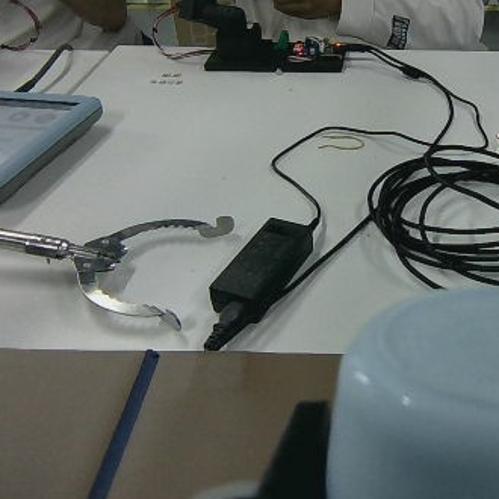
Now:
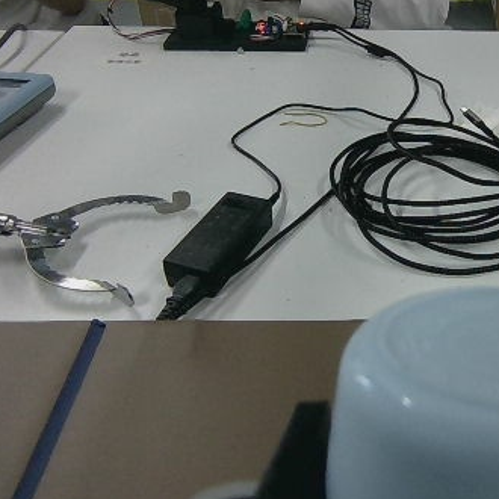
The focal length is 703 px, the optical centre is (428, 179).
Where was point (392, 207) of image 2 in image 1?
[429, 235]
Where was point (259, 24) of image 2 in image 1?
[297, 46]
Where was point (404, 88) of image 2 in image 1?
[439, 111]
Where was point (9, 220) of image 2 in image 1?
[62, 244]
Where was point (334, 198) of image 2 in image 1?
[373, 224]
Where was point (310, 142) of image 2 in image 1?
[348, 167]
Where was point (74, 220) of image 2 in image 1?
[123, 244]
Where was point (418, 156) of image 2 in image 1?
[453, 183]
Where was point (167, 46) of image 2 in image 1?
[207, 66]
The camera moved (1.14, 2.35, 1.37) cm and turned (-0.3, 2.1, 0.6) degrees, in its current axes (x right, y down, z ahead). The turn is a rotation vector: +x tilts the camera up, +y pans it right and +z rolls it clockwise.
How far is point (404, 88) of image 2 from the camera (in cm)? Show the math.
In image 1: (439, 111)
Lens distortion: small
With the camera's turn undone = (439, 111) rotated by (0.3, -2.1, -0.6) degrees = (412, 107)
Parallax in y = 107 − 88 = 19 px
Pixels from centre = 107 − 179 = -72 px
Depth = (focal length × move down − pixels from centre × move ahead) / parallax = (703 × 2.35 − (-72) × 1.37) / 19 = (1652.05 − (-98.64)) / 19 = 1750.69 / 19 = 92.1 cm
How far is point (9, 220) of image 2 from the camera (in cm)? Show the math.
In image 1: (62, 244)
Lens distortion: small
With the camera's turn undone = (62, 244) rotated by (0.3, -2.1, -0.6) degrees = (29, 246)
Parallax in y = 246 − 220 = 26 px
Pixels from centre = 246 − 179 = 67 px
Depth = (focal length × move down − pixels from centre × move ahead) / parallax = (703 × 2.35 − 67 × 1.37) / 26 = (1652.05 − 91.79) / 26 = 1560.26 / 26 = 60.0 cm
